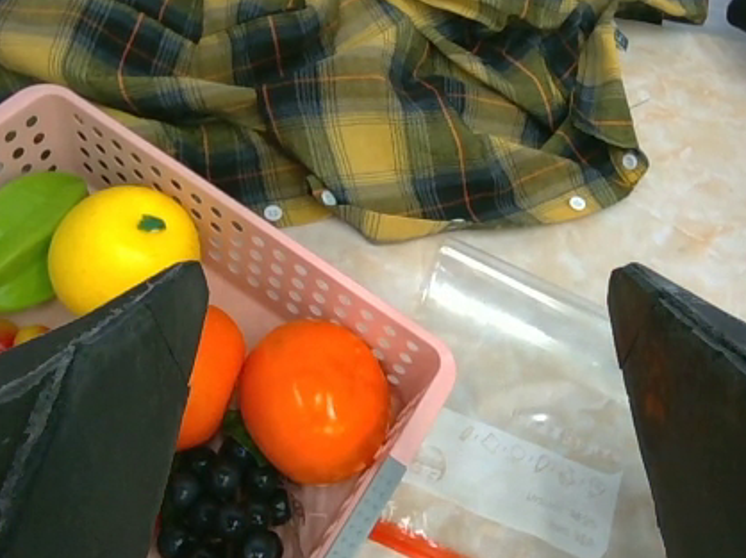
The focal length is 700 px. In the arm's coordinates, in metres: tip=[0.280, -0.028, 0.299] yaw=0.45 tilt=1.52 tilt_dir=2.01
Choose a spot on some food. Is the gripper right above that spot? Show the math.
Food: at (311, 394)
Spot straight below the gripper: (307, 536)
Gap right in the image: about -0.007 m
Gap up in the image: about 0.052 m
Image right, in the arm's axes = (cos(yaw), sin(yaw)) = (cos(0.45), sin(0.45)) = (0.900, 0.435)
Image up, in the arm's axes = (-sin(yaw), cos(yaw)) = (-0.435, 0.900)
Move = gap right * image right + gap up * image up = -0.007 * (0.900, 0.435) + 0.052 * (-0.435, 0.900) = (-0.029, 0.044) m
New position = tip + move = (0.280, -0.028) + (-0.029, 0.044) = (0.251, 0.016) m
Length of the move = sqrt((-0.029)^2 + 0.044^2) = 0.053 m
Lined up (within 0.02 m)? 0.053 >= 0.02, so no
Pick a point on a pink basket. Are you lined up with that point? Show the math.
Pink basket: at (286, 252)
Spot straight below the gripper: (307, 536)
Gap right in the image: about -0.028 m
Gap up in the image: about 0.126 m
Image right, in the arm's axes = (cos(yaw), sin(yaw)) = (cos(0.45), sin(0.45)) = (0.900, 0.435)
Image up, in the arm's axes = (-sin(yaw), cos(yaw)) = (-0.435, 0.900)
Move = gap right * image right + gap up * image up = -0.028 * (0.900, 0.435) + 0.126 * (-0.435, 0.900) = (-0.080, 0.101) m
New position = tip + move = (0.280, -0.028) + (-0.080, 0.101) = (0.200, 0.073) m
Length of the move = sqrt((-0.080)^2 + 0.101^2) = 0.129 m
Lined up (within 0.02 m)? 0.129 >= 0.02, so no
